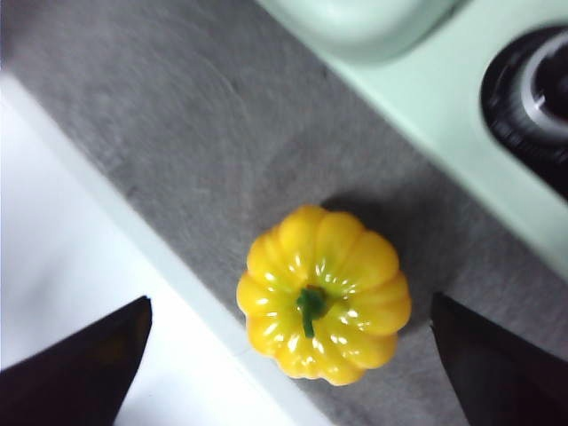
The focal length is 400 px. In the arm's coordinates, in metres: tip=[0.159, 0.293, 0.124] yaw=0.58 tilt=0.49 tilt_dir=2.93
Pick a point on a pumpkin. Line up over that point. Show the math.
Pumpkin: at (324, 294)
Going straight down, the gripper lands at: (337, 276)
Error right in the picture ≈ -0.005 m
Error up in the picture ≈ -0.008 m
Picture right, in the arm's axes = (cos(yaw), sin(yaw)) = (cos(0.58), sin(0.58)) = (0.836, 0.548)
Picture up, in the arm's axes = (-sin(yaw), cos(yaw)) = (-0.548, 0.836)
Move = error right × picture right + error up × picture up = -0.005 × (0.836, 0.548) + (-0.008) × (-0.548, 0.836) = (0.000, -0.009) m
Target = tip + move = (0.159, 0.293) + (0.000, -0.009) = (0.159, 0.284) m
Length of the move = √(0.000² + (-0.009)²) = 0.009 m
Lined up already (within 0.02 m)? 0.009 < 0.02, so yes
